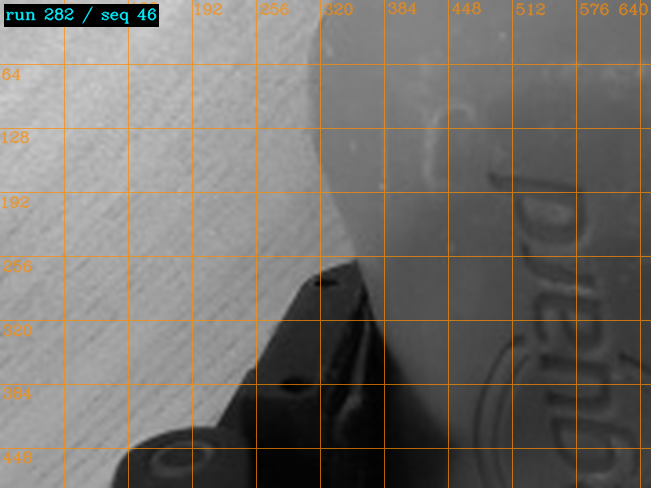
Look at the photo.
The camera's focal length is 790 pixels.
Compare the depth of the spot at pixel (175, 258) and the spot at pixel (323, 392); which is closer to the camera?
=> The spot at pixel (323, 392) is in front.
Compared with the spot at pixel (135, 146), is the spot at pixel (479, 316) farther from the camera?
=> Nope
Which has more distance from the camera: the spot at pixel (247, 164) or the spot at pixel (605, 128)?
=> The spot at pixel (247, 164), by depth.
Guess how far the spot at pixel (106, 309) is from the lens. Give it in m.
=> It's 0.115m away.
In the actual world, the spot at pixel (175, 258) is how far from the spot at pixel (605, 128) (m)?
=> Around 0.064m.
